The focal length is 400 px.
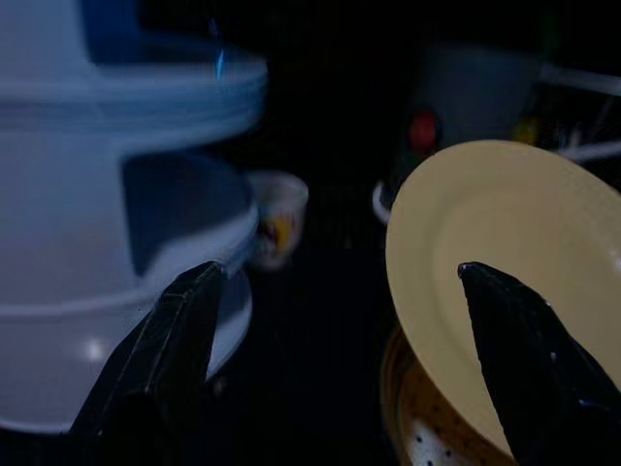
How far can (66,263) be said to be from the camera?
0.643ft

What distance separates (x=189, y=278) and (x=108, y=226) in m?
0.124

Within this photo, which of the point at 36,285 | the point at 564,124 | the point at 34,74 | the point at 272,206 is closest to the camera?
the point at 34,74

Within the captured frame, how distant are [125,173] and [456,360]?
186 mm

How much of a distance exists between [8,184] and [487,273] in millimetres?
195

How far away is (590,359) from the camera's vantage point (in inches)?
2.79

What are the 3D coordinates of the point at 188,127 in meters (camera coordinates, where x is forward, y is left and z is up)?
(0.203, 0.065, 0.053)

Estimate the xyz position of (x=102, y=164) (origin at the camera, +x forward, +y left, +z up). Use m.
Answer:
(0.179, 0.097, 0.030)

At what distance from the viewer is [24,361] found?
223 mm

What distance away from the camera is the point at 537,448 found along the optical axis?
0.227 feet

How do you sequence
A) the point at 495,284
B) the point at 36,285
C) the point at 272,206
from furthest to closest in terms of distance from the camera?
the point at 272,206, the point at 36,285, the point at 495,284

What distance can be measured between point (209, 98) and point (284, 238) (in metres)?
0.225

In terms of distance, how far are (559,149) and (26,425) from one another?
61.0 centimetres

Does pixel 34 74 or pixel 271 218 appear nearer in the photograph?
pixel 34 74

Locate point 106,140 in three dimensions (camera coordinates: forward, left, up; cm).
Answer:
(17.5, 9.3, 4.0)

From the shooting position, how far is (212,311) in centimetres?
9.9

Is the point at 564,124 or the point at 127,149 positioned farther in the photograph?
the point at 564,124

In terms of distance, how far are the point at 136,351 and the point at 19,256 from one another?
161 mm

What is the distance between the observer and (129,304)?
0.220 m

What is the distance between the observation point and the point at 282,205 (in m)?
0.399

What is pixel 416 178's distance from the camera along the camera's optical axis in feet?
0.765

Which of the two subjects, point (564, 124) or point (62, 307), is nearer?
point (62, 307)

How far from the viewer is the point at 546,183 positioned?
263 millimetres
